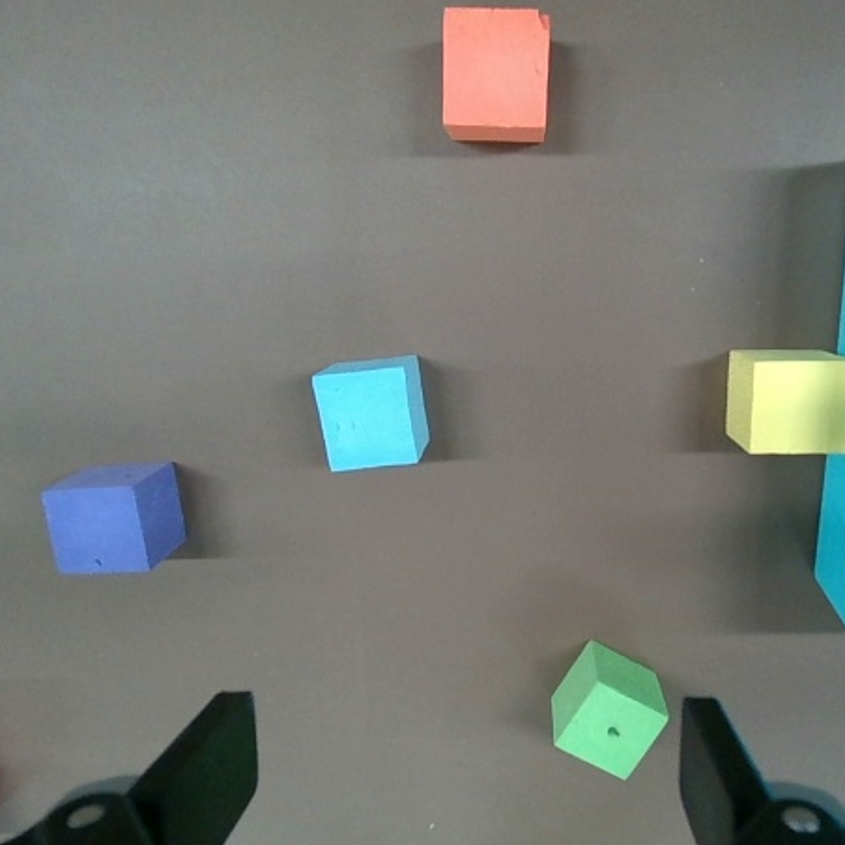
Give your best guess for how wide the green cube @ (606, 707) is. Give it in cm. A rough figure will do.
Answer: Roughly 8 cm
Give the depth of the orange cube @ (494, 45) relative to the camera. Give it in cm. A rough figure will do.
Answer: Roughly 40 cm
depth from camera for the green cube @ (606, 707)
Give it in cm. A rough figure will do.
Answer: Roughly 51 cm
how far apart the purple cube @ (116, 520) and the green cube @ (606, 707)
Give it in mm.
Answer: Roughly 355 mm
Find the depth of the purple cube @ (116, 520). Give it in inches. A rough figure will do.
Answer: Roughly 19 in
